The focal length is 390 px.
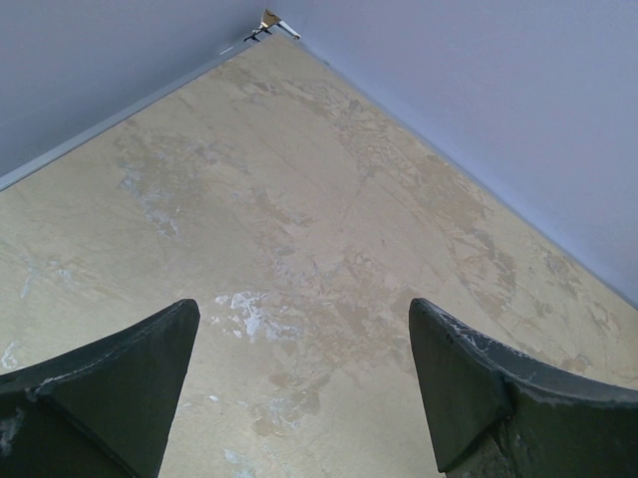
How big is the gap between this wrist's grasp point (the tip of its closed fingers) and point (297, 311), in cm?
20.8

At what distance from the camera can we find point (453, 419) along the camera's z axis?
101 mm

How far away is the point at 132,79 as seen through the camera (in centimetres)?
41.5

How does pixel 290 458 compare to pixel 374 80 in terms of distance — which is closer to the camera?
pixel 290 458

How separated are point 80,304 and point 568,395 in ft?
1.054

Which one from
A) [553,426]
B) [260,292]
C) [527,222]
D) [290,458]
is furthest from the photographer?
[527,222]

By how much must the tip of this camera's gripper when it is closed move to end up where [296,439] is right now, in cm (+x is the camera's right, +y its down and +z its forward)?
(-1.3, 13.0, 15.4)

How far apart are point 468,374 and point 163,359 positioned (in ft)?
0.280

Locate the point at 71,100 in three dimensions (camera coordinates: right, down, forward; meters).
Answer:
(-0.242, -0.136, 0.367)

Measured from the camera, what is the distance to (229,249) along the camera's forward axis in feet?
1.169

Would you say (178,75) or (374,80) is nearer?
(178,75)

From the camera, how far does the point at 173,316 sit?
12.3cm

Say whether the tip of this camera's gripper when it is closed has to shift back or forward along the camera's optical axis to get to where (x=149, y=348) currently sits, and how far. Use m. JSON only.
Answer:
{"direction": "back", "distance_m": 0.044}

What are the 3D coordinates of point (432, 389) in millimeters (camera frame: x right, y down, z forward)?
(33, 46, 119)

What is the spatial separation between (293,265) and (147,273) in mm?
129

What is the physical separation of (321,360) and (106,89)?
0.346 metres

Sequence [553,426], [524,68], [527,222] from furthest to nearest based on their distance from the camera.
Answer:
[527,222] → [524,68] → [553,426]

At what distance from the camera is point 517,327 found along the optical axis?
44.0 centimetres

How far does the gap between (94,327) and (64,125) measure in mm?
210

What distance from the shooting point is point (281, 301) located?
0.351m

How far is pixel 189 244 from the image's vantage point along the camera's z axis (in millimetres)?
345

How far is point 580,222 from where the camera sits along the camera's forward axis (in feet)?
1.754

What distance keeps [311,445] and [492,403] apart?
262 millimetres

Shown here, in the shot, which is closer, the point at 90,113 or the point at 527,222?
the point at 90,113

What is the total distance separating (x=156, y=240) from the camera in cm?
33.5

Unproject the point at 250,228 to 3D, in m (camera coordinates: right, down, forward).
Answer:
(-0.071, -0.013, 0.375)

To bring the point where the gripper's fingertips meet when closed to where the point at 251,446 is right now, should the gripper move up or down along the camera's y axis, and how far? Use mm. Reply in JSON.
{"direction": "down", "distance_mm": 128}
